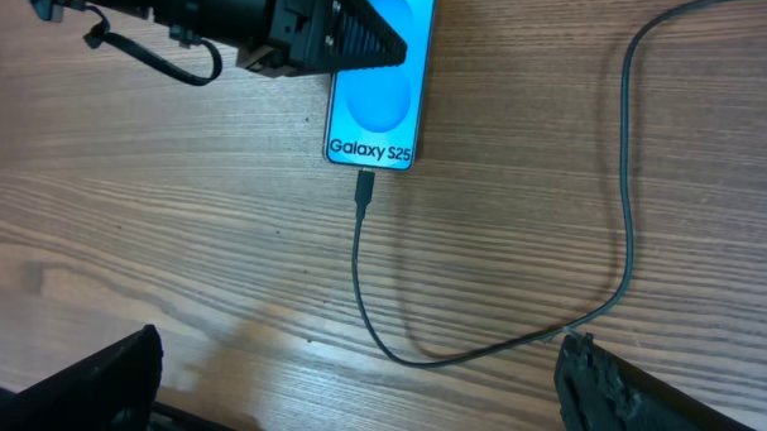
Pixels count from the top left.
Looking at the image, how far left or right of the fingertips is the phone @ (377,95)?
right by 1.2 centimeters
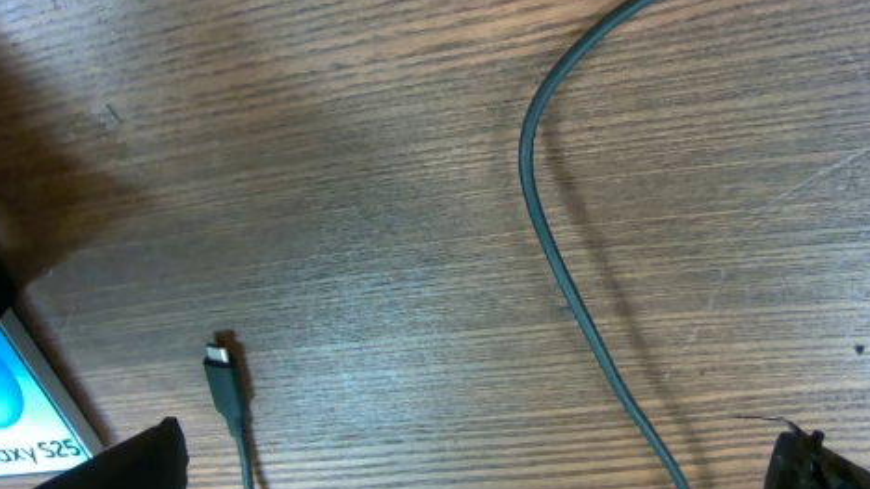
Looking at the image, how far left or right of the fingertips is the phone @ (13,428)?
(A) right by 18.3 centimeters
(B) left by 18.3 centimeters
B
